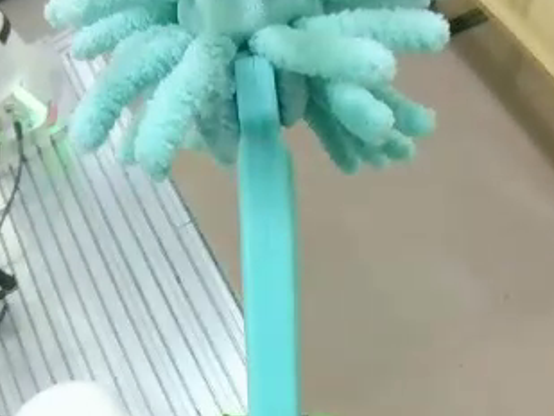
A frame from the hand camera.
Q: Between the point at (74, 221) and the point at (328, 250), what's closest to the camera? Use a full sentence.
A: The nearer to the camera, of the point at (74, 221) and the point at (328, 250), is the point at (328, 250).
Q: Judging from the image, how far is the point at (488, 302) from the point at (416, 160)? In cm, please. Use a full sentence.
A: The segment joining the point at (488, 302) and the point at (416, 160) has a length of 20 centimetres.
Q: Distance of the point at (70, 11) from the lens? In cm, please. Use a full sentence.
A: The picture puts the point at (70, 11) at a depth of 13 centimetres.
